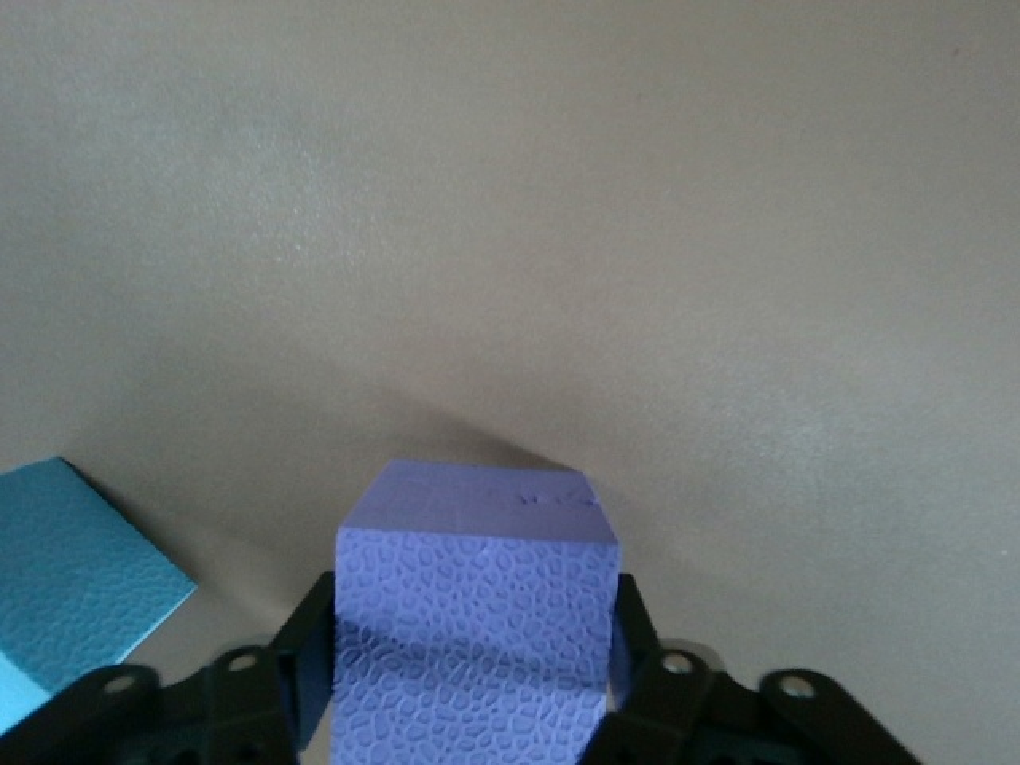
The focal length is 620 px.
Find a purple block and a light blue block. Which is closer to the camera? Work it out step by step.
Purple block: at (475, 572), depth: about 13.1 cm
Light blue block: at (86, 588), depth: about 16.2 cm
Depths: 13.1 < 16.2
Closer to the camera: purple block
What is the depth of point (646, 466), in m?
0.190
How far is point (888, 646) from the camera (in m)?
0.200
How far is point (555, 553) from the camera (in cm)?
13.1
